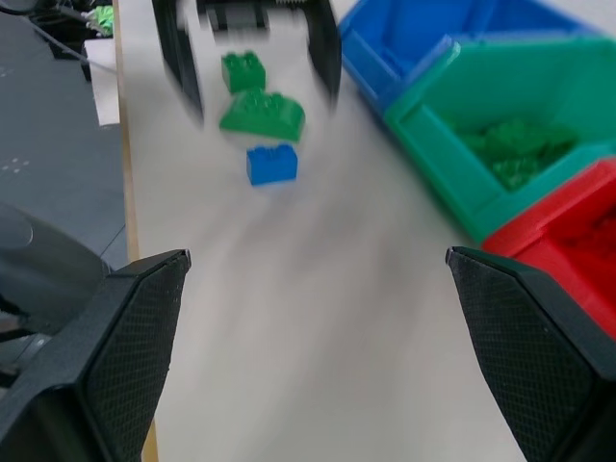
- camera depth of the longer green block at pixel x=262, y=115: 28.0 centimeters
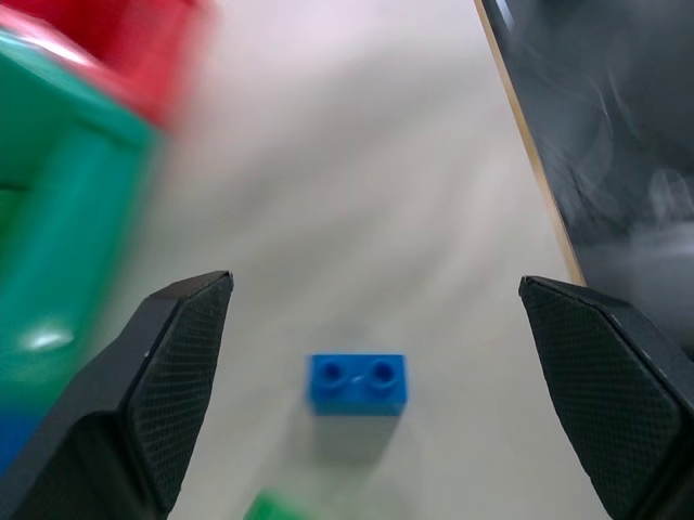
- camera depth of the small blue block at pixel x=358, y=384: 14.7 centimeters
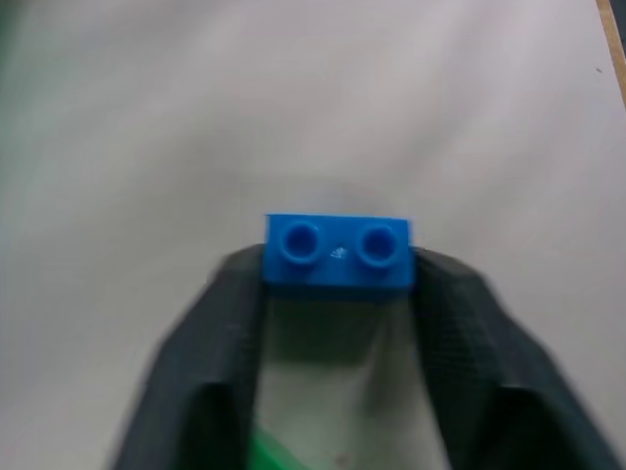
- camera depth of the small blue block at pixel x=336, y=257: 9.2 centimeters
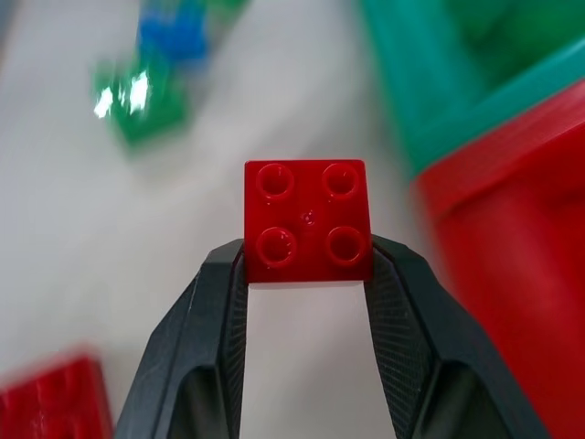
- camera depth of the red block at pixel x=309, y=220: 9.2 centimeters
